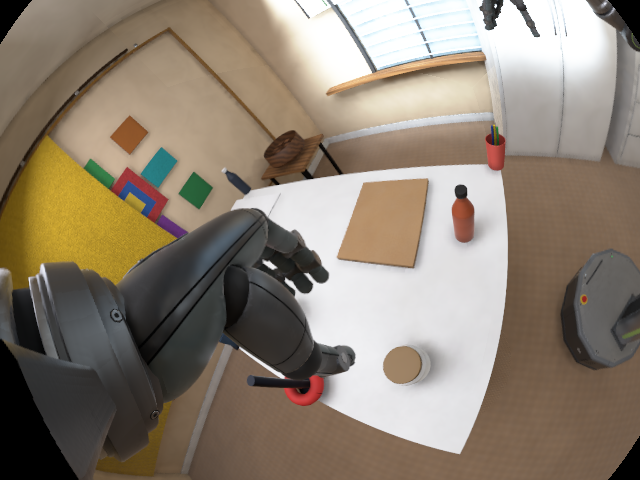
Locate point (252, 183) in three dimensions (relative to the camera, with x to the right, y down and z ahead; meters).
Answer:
(-0.627, -0.525, 1.994)

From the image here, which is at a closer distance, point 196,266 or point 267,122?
point 196,266

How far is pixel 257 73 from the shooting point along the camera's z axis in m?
1.855

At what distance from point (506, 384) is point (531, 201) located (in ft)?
3.842

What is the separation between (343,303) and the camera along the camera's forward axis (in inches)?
25.96

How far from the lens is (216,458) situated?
1.235 m

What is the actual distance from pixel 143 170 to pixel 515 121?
267.1 centimetres

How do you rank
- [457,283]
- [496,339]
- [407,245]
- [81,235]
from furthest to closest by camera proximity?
[81,235], [407,245], [457,283], [496,339]

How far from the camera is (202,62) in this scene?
134.5 centimetres

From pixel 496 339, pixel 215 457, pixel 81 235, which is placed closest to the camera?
pixel 496 339

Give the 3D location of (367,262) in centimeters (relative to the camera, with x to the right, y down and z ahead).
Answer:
(14.5, 6.9, 67.8)

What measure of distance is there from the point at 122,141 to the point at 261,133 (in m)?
1.308

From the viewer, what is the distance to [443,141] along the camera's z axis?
5.765 ft

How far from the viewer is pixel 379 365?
50.2cm

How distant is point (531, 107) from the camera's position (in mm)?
848

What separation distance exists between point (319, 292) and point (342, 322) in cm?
14.0

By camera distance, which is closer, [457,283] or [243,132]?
[457,283]

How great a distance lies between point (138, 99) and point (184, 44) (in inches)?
26.05

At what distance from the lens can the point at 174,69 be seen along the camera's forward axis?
47.83 inches

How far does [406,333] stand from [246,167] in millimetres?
1900

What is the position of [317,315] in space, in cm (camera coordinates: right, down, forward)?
(-0.8, 23.8, 68.6)

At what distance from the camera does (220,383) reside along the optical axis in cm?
171.0

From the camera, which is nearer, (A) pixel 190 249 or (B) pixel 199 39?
(A) pixel 190 249
